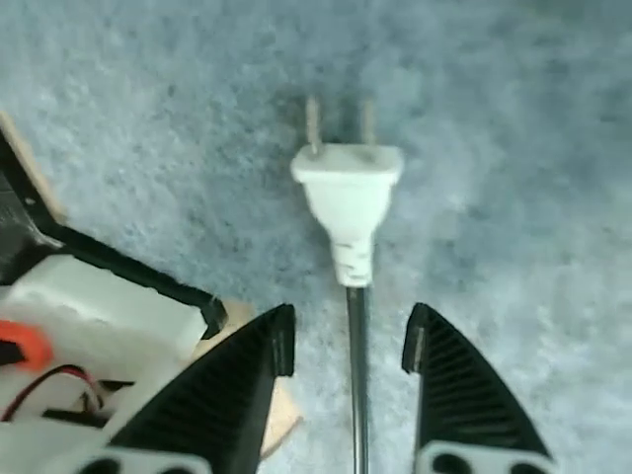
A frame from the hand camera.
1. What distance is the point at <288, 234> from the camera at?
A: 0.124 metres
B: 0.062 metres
A
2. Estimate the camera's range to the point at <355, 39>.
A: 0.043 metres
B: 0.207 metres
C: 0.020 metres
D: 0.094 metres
D
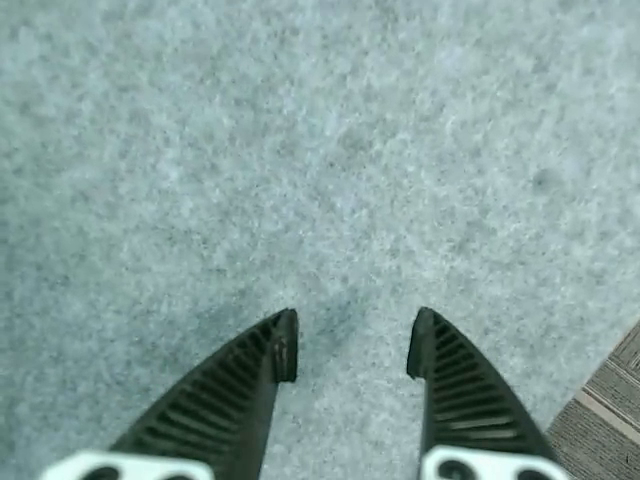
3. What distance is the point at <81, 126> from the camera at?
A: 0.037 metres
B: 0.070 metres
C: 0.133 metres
C
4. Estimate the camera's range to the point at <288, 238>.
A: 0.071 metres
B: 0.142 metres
B
